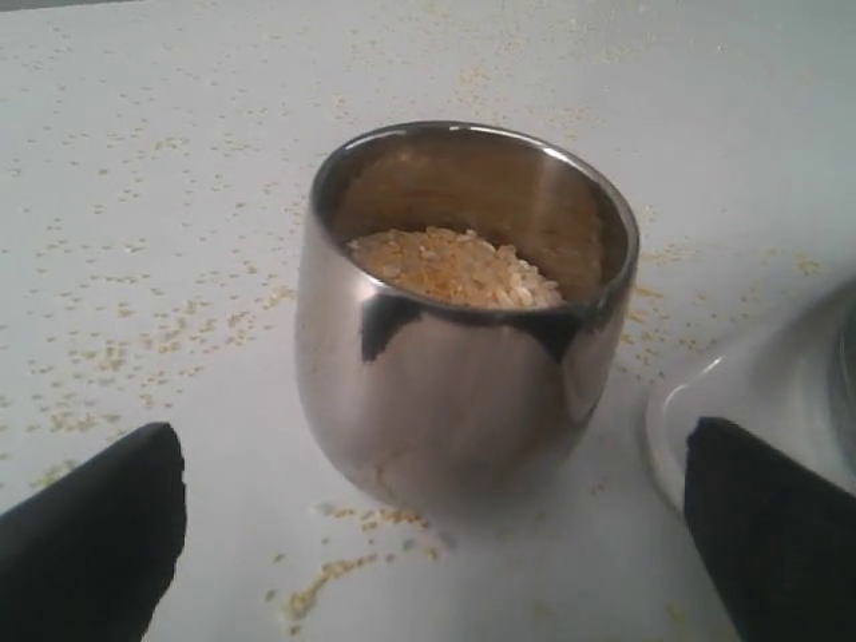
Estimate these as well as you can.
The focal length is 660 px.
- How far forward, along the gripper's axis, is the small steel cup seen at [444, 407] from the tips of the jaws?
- 0.011 m
